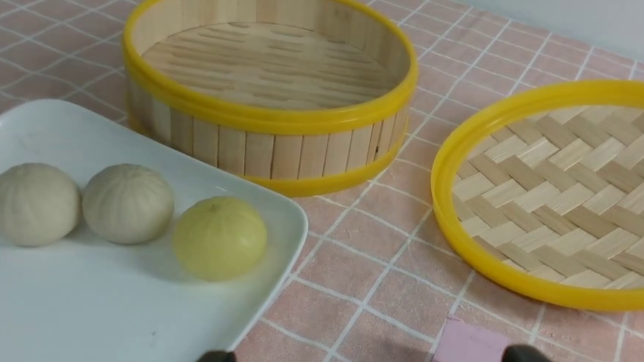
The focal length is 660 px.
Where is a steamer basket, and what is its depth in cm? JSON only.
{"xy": [274, 67], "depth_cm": 55.7}
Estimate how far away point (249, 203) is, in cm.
43.4
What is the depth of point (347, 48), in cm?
59.2
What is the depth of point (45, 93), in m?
0.527
